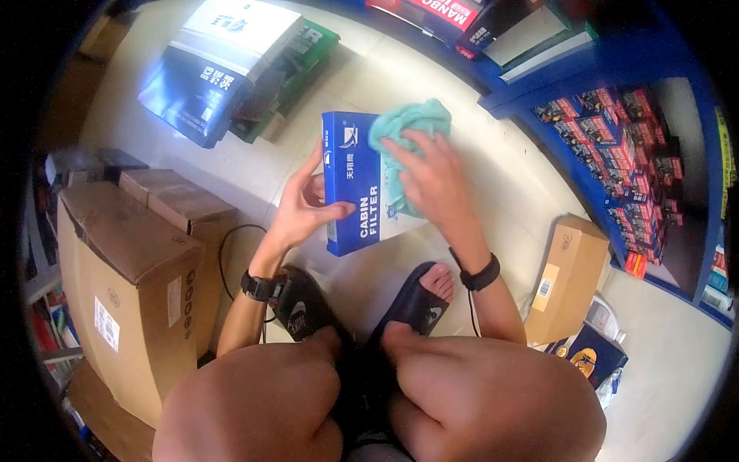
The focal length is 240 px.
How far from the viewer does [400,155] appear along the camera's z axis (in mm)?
289

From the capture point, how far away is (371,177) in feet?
1.132

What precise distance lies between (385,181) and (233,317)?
0.320 meters

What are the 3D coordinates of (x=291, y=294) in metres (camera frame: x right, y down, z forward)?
(-0.208, 0.123, 0.504)

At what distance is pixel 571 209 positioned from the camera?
0.560 metres

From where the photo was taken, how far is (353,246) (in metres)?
0.364

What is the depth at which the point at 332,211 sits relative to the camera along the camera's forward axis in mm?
302

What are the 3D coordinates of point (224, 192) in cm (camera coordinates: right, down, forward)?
(-36.1, -10.9, 44.6)

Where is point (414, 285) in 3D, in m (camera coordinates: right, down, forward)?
(0.070, 0.099, 0.514)

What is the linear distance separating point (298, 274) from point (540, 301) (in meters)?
0.650

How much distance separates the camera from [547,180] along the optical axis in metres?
0.528

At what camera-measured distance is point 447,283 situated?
1.698 ft

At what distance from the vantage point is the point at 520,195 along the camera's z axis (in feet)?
1.770

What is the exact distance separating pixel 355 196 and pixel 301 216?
85 mm

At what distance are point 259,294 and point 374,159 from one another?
26.1 cm

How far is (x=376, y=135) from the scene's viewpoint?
30.8 cm

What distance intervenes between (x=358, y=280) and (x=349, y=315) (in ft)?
0.294

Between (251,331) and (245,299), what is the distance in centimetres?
6.2
